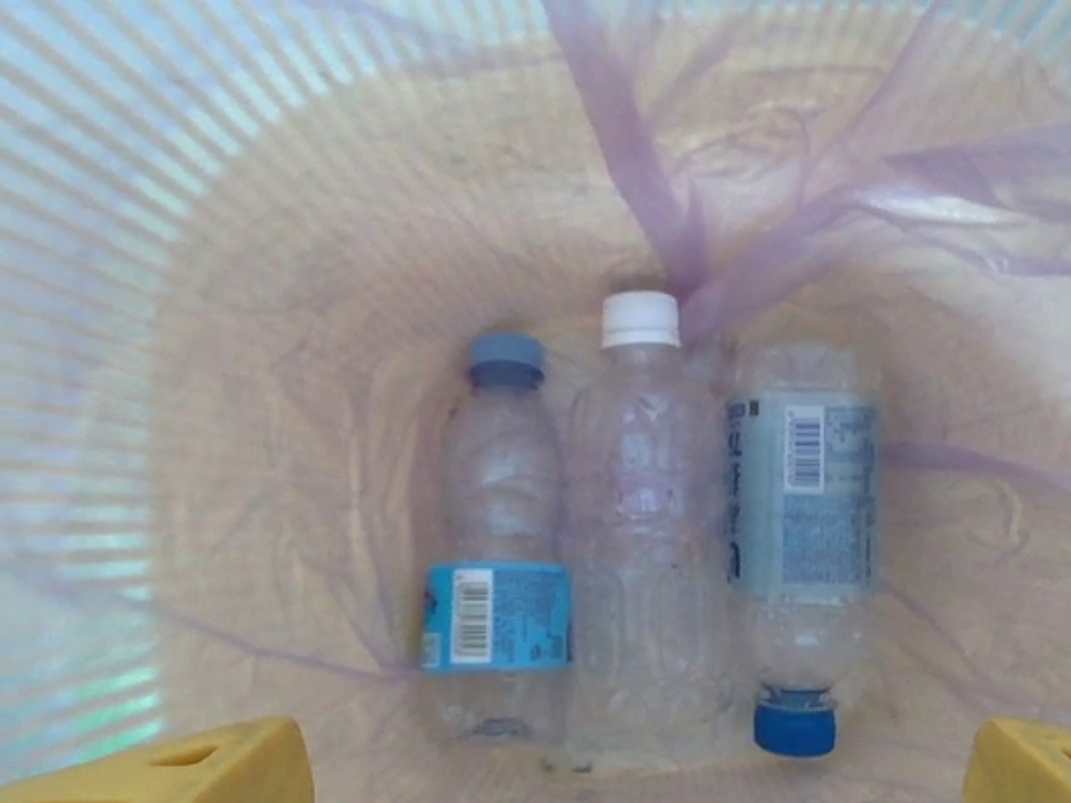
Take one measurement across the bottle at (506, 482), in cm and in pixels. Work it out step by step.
Real size ≈ 16.2 cm
Opposite edges: (490, 739), (516, 333)
Apparent size = √((516 - 490)² + (739 - 333)²) = 407 px
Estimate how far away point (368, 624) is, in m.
0.259
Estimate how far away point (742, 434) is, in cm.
31.7
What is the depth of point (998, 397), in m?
0.245
